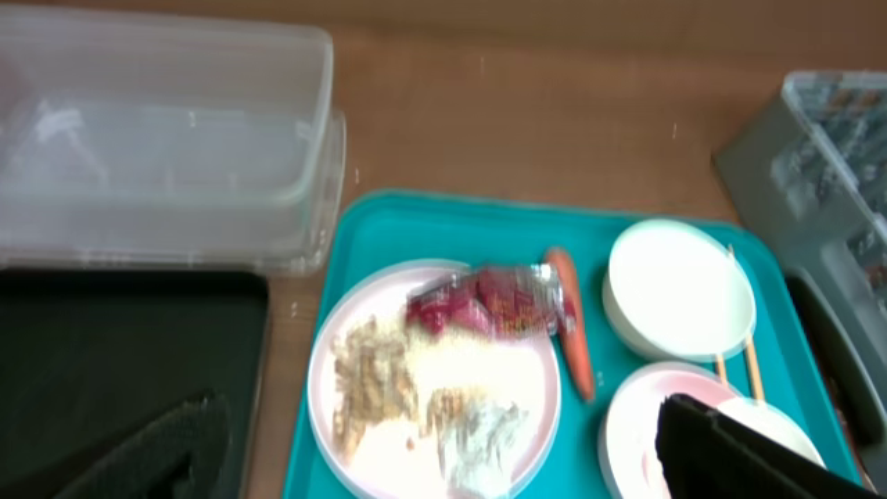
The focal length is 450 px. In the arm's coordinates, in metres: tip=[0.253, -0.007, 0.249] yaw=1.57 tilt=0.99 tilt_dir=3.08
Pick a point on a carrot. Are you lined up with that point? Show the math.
Carrot: at (574, 344)
Where the gripper would land, going straight down: (406, 481)
Error right in the picture ≈ 0.128 m
Error up in the picture ≈ 0.099 m
Picture right, in the arm's axes = (cos(yaw), sin(yaw)) = (cos(1.57), sin(1.57)) = (0.001, 1.000)
Picture up, in the arm's axes = (-sin(yaw), cos(yaw)) = (-1.000, 0.001)
Move = error right × picture right + error up × picture up = 0.128 × (0.001, 1.000) + 0.099 × (-1.000, 0.001) = (-0.099, 0.128) m
New position = tip + move = (0.253, -0.007) + (-0.099, 0.128) = (0.154, 0.121) m
Length of the move = √((-0.099)² + 0.128²) = 0.162 m
Lined up (within 0.02 m)? 0.162 ≥ 0.02, so no
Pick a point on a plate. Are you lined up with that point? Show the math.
Plate: at (390, 470)
Where the gripper would land, going straight down: (406, 481)
Error right in the picture ≈ -0.011 m
Error up in the picture ≈ 0.007 m
Picture right, in the arm's axes = (cos(yaw), sin(yaw)) = (cos(1.57), sin(1.57)) = (0.001, 1.000)
Picture up, in the arm's axes = (-sin(yaw), cos(yaw)) = (-1.000, 0.001)
Move = error right × picture right + error up × picture up = -0.011 × (0.001, 1.000) + 0.007 × (-1.000, 0.001) = (-0.007, -0.011) m
New position = tip + move = (0.253, -0.007) + (-0.007, -0.011) = (0.246, -0.018) m
Length of the move = √((-0.007)² + (-0.011)²) = 0.013 m
Lined up (within 0.02 m)? 0.013 < 0.02, so yes
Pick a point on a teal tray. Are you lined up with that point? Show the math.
Teal tray: at (402, 226)
Where the gripper would land, going straight down: (406, 481)
Error right in the picture ≈ -0.014 m
Error up in the picture ≈ 0.212 m
Picture right, in the arm's axes = (cos(yaw), sin(yaw)) = (cos(1.57), sin(1.57)) = (0.001, 1.000)
Picture up, in the arm's axes = (-sin(yaw), cos(yaw)) = (-1.000, 0.001)
Move = error right × picture right + error up × picture up = -0.014 × (0.001, 1.000) + 0.212 × (-1.000, 0.001) = (-0.212, -0.014) m
New position = tip + move = (0.253, -0.007) + (-0.212, -0.014) = (0.041, -0.021) m
Length of the move = √((-0.212)² + (-0.014)²) = 0.212 m
Lined up (within 0.02 m)? 0.212 ≥ 0.02, so no
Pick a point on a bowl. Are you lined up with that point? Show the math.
Bowl: at (679, 297)
Where the gripper would land, going straight down: (406, 481)
Error right in the picture ≈ 0.211 m
Error up in the picture ≈ 0.133 m
Picture right, in the arm's axes = (cos(yaw), sin(yaw)) = (cos(1.57), sin(1.57)) = (0.001, 1.000)
Picture up, in the arm's axes = (-sin(yaw), cos(yaw)) = (-1.000, 0.001)
Move = error right × picture right + error up × picture up = 0.211 × (0.001, 1.000) + 0.133 × (-1.000, 0.001) = (-0.133, 0.211) m
New position = tip + move = (0.253, -0.007) + (-0.133, 0.211) = (0.120, 0.204) m
Length of the move = √((-0.133)² + 0.211²) = 0.249 m
Lined up (within 0.02 m)? 0.249 ≥ 0.02, so no
